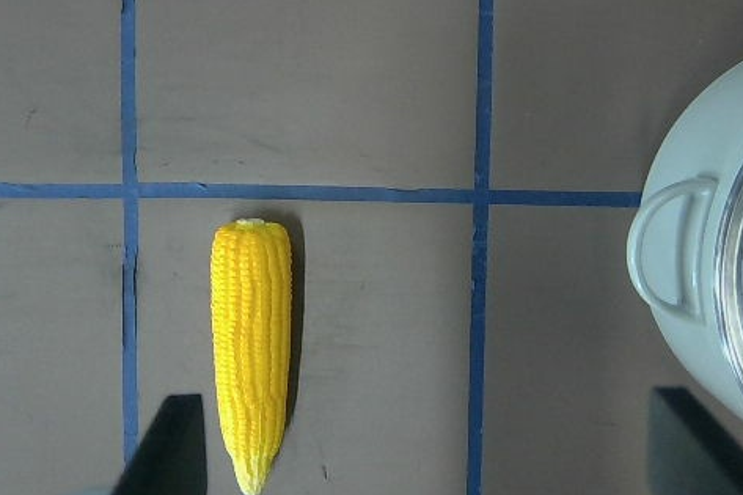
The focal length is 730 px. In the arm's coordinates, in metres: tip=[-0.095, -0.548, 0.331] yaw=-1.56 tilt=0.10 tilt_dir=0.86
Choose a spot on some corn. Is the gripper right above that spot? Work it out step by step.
Corn: pixel (252, 349)
Going straight down, the gripper lands at: (418, 211)
Offset right in the picture: about -0.105 m
Offset up in the picture: about -0.082 m
Picture right, in the arm's axes = (cos(yaw), sin(yaw)) = (cos(-1.56), sin(-1.56)) = (0.011, -1.000)
Picture up, in the arm's axes = (-sin(yaw), cos(yaw)) = (1.000, 0.011)
Move = offset right * picture right + offset up * picture up = -0.105 * (0.011, -1.000) + (-0.082) * (1.000, 0.011) = (-0.083, 0.104) m
Target = tip + move = (-0.095, -0.548) + (-0.083, 0.104) = (-0.178, -0.444) m
Length of the move = sqrt((-0.083)^2 + 0.104^2) = 0.133 m
Lined up (within 0.02 m)? 0.133 >= 0.02, so no
